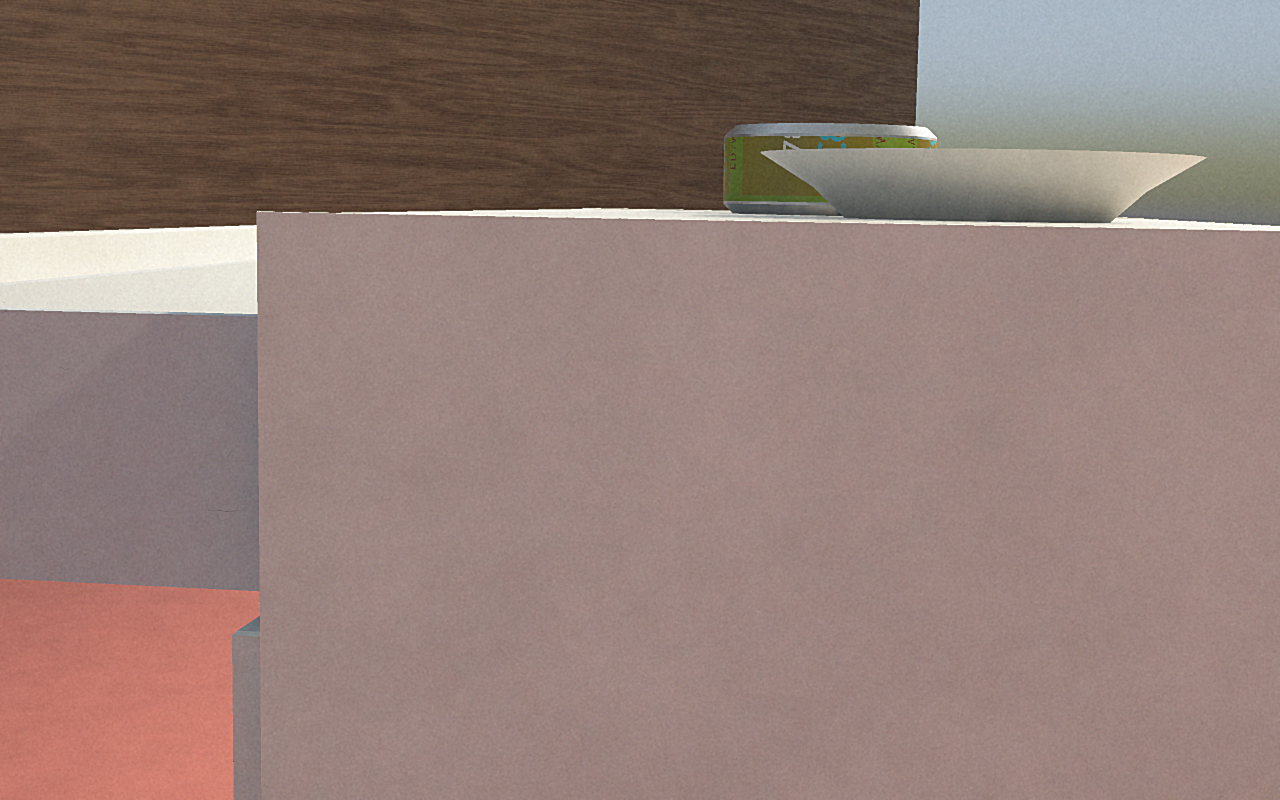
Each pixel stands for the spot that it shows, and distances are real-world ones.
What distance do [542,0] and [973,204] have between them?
4.380 meters

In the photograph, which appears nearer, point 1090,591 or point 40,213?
point 1090,591

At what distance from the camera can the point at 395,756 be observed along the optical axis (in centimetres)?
40.9

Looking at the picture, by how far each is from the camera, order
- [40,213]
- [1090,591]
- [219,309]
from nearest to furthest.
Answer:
[1090,591] < [219,309] < [40,213]

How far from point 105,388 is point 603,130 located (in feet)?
15.150

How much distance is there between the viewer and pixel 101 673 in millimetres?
1705

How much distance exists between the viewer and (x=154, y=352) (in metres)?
0.420

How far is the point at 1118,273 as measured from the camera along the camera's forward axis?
374mm

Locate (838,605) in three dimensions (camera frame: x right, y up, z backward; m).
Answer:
(0.045, -0.046, -0.390)

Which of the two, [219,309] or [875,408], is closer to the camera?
[875,408]

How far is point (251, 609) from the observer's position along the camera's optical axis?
197.9cm

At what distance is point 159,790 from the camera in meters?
1.375

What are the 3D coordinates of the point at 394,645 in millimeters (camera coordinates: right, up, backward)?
(-58, -58, -406)

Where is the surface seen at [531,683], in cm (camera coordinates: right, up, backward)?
(-2.5, -6.6, -40.2)

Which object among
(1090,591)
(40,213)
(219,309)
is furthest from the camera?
(40,213)

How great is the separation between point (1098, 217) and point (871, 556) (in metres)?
0.193

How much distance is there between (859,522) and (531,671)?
0.084 m

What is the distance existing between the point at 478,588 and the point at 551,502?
2.7 centimetres

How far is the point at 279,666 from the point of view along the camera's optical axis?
0.410 meters

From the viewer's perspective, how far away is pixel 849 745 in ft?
1.291

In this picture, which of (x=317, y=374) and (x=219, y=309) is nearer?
(x=317, y=374)

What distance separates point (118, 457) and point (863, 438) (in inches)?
7.18

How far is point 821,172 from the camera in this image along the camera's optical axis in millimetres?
535
